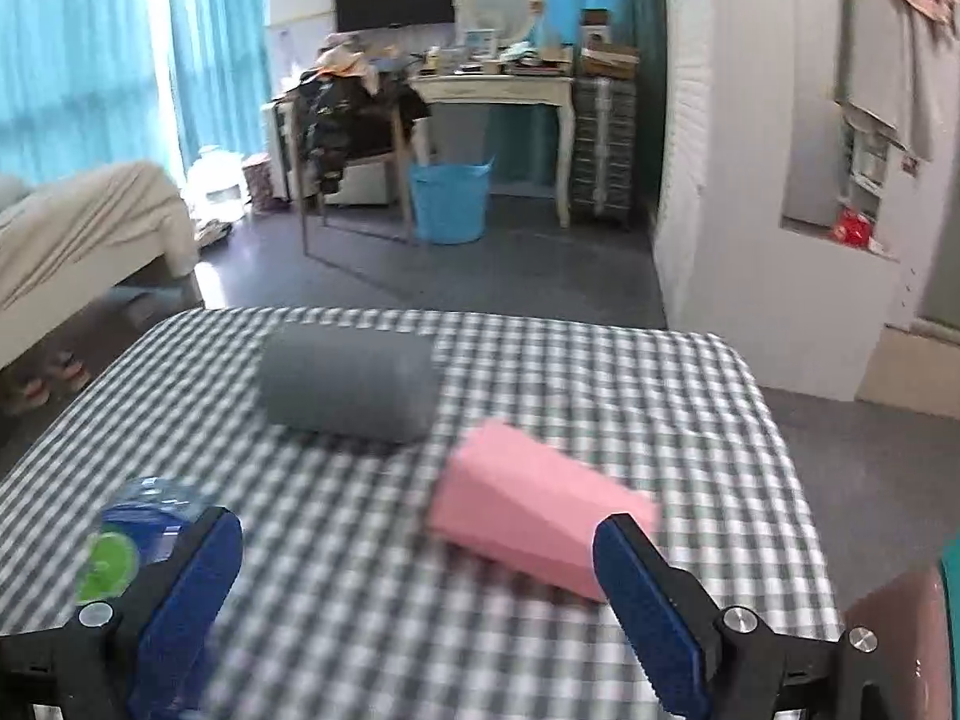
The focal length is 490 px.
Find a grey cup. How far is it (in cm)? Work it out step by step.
Position in the image: (349, 387)
Edges: (342, 439), (354, 328)
Apparent size = √((354 - 342)² + (439 - 328)²) = 112 px
True size ≈ 6.9 cm
Depth = focal length × true size / apparent size = 490 × 6.9 / 112 = 30.2 cm
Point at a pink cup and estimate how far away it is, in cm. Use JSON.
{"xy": [532, 523], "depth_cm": 20.2}
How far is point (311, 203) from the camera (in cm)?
267.9
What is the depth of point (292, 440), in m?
0.326
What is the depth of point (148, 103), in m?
2.736
